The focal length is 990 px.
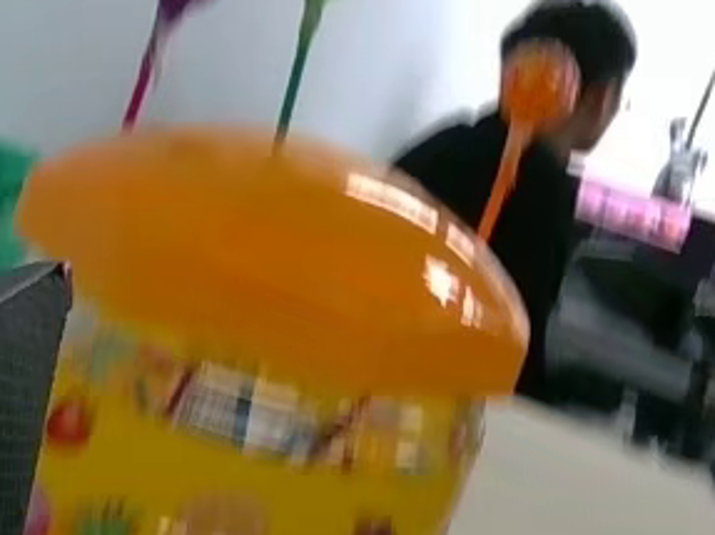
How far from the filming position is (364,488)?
0.22 metres

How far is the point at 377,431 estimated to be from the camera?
220 mm

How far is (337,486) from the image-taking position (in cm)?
22.1

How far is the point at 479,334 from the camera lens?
23.0cm

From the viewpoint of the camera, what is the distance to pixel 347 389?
8.51 inches

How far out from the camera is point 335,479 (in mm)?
221

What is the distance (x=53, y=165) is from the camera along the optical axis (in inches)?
9.95

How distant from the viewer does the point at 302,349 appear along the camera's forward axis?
0.703ft
